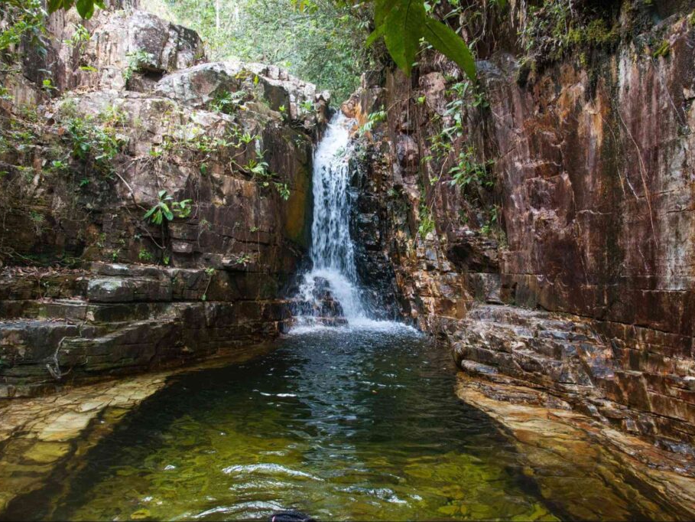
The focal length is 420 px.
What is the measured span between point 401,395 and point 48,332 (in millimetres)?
4702

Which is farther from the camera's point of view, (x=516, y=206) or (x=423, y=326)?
(x=423, y=326)

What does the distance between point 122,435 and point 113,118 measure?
20.8 feet

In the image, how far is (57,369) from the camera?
5359mm

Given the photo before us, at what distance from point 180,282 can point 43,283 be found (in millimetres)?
1958

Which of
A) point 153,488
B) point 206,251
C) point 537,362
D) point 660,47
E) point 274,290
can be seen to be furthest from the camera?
point 274,290

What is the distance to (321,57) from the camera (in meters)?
15.9

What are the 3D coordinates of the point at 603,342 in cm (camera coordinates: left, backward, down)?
(-290, -490, 92)

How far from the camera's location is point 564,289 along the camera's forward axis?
562 cm

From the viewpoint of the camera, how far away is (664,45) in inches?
161

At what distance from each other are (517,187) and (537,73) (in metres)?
1.62

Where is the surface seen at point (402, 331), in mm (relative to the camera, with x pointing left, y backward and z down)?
(-1289, -9988, 1664)

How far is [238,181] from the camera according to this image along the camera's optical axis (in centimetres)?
876

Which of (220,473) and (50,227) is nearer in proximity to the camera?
(220,473)

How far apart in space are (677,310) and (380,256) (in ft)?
25.8

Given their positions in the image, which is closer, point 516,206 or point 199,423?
point 199,423

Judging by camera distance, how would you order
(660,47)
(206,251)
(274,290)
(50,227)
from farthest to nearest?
1. (274,290)
2. (206,251)
3. (50,227)
4. (660,47)

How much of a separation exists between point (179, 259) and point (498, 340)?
18.5 ft

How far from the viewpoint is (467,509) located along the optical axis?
118 inches

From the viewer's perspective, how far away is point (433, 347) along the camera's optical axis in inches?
331

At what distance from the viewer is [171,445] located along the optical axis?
390 centimetres

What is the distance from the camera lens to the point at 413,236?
10.1m

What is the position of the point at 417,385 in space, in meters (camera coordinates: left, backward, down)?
(-0.99, -6.01, 1.76)
